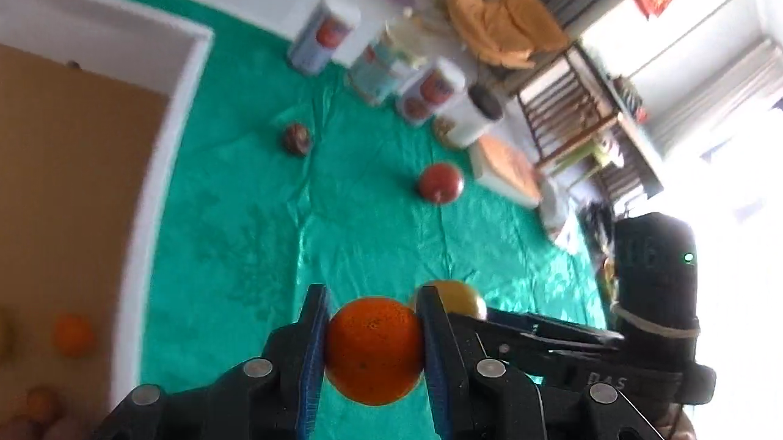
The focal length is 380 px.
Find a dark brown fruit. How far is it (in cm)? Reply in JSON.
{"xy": [298, 141], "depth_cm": 46.8}
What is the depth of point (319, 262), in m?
0.428
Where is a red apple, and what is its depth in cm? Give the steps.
Pixel: (441, 182)
Edges: (418, 183), (463, 183)
Size in pixels = 463 − 418 = 45 px
Real size ≈ 7.1 cm
Distance = focal length × real size ÷ size in pixels = 380 × 7.1 ÷ 45 = 60.0 cm
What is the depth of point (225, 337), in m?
0.322
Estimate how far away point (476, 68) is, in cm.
260.8
